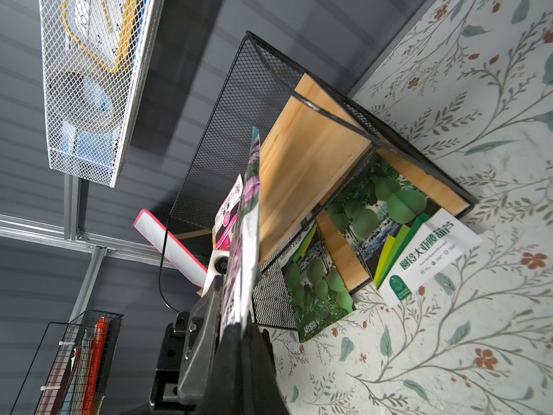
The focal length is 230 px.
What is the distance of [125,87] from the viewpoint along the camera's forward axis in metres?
0.302

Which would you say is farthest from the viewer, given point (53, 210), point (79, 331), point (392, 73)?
point (53, 210)

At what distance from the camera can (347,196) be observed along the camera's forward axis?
15.50 inches

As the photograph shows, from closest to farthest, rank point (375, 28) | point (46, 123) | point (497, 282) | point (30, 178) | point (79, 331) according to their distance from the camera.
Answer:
1. point (497, 282)
2. point (46, 123)
3. point (375, 28)
4. point (30, 178)
5. point (79, 331)

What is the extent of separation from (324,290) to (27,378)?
0.721 m

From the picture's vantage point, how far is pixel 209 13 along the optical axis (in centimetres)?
36.5

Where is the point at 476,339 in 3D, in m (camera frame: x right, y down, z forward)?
(0.183, 0.114, 0.249)

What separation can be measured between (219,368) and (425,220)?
0.960 ft

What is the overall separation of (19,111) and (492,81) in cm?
76.0

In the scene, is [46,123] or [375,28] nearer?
[46,123]

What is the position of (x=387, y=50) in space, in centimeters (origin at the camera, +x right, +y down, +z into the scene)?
(18.9, -25.4, 43.4)

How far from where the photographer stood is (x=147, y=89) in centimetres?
42.8

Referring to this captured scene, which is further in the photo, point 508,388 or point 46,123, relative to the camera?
point 46,123

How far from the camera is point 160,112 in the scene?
468 mm

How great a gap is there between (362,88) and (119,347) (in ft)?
2.844

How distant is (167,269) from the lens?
0.853 meters

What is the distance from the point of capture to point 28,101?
392mm

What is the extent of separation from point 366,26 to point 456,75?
7.23 inches

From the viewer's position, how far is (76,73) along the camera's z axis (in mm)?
280

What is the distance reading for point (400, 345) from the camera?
298mm

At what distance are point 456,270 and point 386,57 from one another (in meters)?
0.341

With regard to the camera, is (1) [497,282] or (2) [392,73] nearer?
(1) [497,282]

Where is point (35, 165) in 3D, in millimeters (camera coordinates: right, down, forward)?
(-582, -95, 489)
